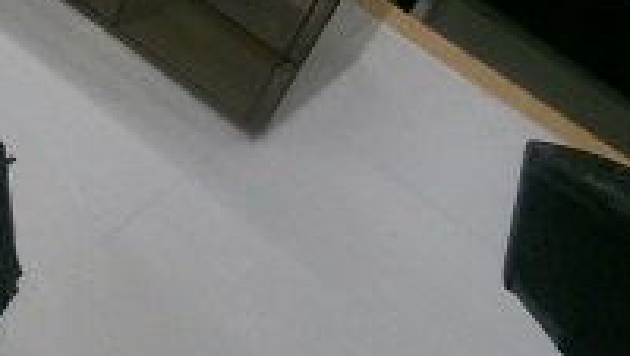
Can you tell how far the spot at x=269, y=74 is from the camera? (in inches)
Depth: 10.5 inches.
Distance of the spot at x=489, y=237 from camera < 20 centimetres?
No
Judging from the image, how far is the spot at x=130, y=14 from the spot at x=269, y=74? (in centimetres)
roughly 6.6 centimetres
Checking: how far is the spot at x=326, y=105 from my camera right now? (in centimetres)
Roughly 33.1 centimetres from the viewpoint.
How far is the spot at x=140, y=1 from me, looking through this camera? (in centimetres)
It's roughly 27.4 centimetres from the lens.
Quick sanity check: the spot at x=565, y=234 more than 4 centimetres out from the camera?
Yes
